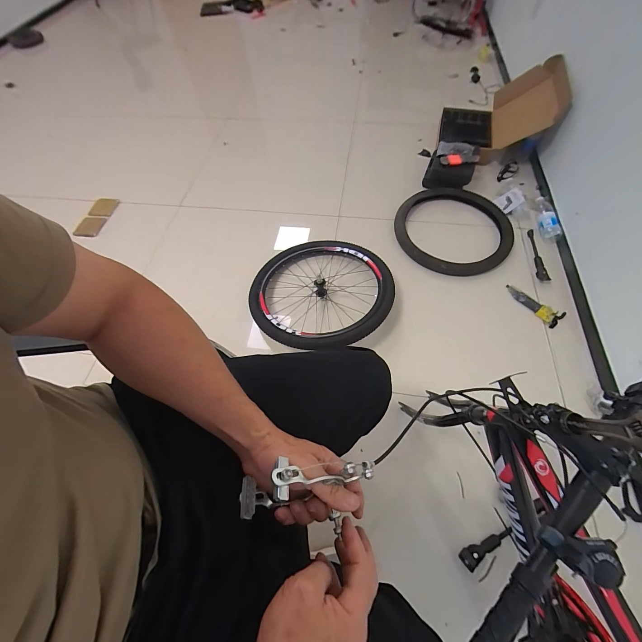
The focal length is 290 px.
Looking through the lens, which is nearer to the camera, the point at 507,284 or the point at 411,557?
the point at 411,557

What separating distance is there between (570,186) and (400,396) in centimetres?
104.8

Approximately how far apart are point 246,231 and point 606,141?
5.006ft

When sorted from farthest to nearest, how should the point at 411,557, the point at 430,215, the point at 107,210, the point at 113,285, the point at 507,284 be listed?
the point at 107,210
the point at 430,215
the point at 507,284
the point at 411,557
the point at 113,285

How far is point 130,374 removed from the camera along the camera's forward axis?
31.0cm

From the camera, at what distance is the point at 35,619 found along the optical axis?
17.2cm

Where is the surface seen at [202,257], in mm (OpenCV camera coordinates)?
(-711, -382, 1733)

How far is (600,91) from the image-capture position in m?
0.996

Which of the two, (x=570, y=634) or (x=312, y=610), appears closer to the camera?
(x=312, y=610)

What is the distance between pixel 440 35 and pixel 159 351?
236.5 centimetres

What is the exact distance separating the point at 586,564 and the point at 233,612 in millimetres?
371

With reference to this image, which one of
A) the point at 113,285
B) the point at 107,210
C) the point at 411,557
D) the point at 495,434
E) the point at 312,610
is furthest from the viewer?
the point at 107,210

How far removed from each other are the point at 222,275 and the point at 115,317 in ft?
5.338

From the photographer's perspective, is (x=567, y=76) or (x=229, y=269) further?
(x=229, y=269)

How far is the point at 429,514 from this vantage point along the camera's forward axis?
80.0cm

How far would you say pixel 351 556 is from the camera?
288 millimetres

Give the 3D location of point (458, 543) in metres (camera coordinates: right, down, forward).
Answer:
(0.357, 0.578, 0.750)

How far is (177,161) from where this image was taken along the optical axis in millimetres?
1578

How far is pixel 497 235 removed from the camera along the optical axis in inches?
45.33

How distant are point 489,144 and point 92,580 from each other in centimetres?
179.6

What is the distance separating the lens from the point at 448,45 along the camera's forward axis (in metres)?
1.691

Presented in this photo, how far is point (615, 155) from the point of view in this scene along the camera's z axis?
3.176ft

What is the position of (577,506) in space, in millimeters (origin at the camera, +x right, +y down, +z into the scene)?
(308, 222, 346)
